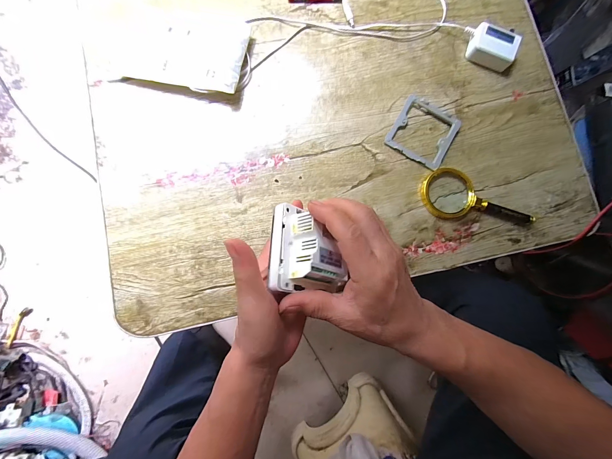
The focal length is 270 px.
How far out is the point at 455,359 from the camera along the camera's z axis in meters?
0.251

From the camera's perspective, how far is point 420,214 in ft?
1.220

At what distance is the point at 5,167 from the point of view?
792 mm

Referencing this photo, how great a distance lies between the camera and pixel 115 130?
36.3 cm

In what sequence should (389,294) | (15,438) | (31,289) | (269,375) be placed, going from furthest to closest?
(31,289), (15,438), (269,375), (389,294)

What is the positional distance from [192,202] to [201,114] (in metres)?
0.125

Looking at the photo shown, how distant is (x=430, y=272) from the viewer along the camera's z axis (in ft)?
1.188

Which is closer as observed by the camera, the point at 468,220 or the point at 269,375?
the point at 269,375

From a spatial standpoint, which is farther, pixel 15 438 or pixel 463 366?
pixel 15 438

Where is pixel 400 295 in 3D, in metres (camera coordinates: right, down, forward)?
(0.085, 0.059, 0.243)

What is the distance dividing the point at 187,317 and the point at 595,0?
92.1 cm

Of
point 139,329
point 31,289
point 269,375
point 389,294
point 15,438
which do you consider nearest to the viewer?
point 389,294

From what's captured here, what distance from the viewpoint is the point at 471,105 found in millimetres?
400

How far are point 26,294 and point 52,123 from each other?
514mm

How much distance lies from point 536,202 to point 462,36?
10.70 inches

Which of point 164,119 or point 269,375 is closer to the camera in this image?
point 269,375

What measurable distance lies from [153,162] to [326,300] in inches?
11.46

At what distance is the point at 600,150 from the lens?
1.306 feet

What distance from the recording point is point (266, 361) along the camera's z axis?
9.61 inches

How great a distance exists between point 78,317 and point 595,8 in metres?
1.423

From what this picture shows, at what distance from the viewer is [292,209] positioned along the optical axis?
27.4 centimetres

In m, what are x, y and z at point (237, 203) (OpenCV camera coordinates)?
(-0.090, -0.035, 0.359)

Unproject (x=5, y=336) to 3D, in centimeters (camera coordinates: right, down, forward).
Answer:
(-81.0, 28.9, 73.5)
